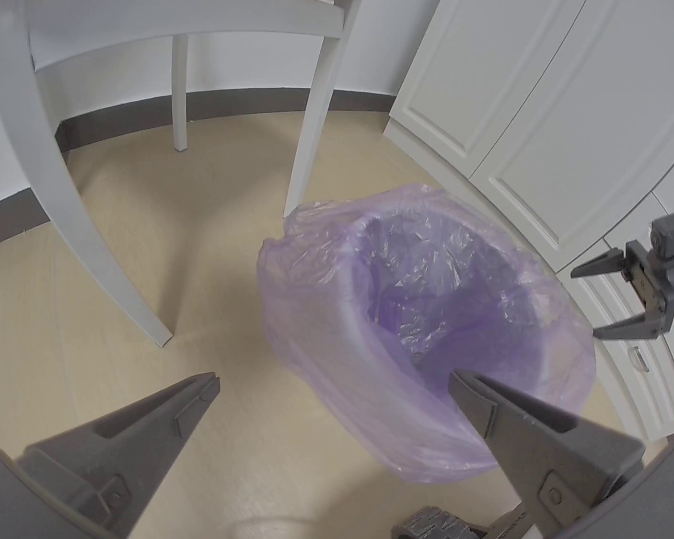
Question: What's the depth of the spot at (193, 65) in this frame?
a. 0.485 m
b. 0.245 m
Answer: a

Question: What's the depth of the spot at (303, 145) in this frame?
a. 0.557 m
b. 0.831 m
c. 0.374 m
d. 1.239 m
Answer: c

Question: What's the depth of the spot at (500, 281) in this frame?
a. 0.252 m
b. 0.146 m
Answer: a

